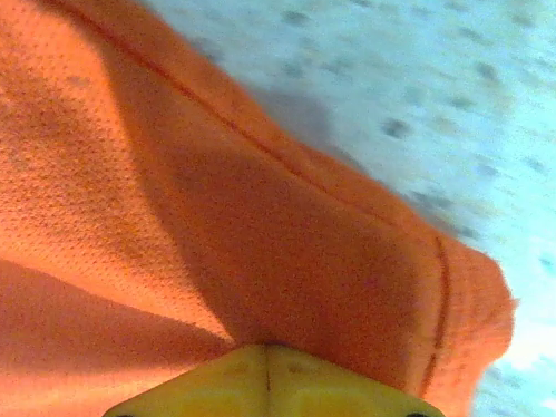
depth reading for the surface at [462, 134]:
7.9 cm
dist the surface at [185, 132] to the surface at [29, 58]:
3.3 cm
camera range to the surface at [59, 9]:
7.9 cm
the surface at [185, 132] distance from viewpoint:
8.1 cm
